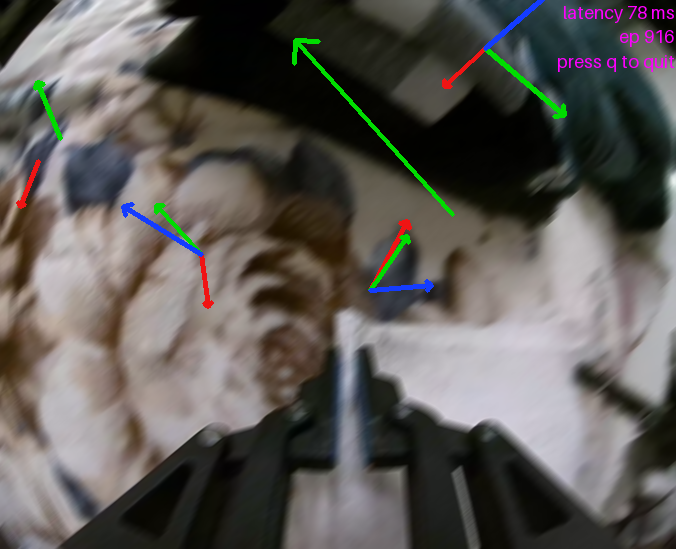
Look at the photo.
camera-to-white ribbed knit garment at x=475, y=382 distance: 14.7 centimetres
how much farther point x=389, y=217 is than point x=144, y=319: 6.8 centimetres
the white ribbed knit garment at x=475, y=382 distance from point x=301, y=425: 12.7 centimetres
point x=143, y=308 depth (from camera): 8.0 centimetres
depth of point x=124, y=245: 7.8 centimetres
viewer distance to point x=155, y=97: 8.9 centimetres
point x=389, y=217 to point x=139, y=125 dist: 13.7 centimetres
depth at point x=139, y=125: 8.4 centimetres
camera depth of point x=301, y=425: 6.9 centimetres
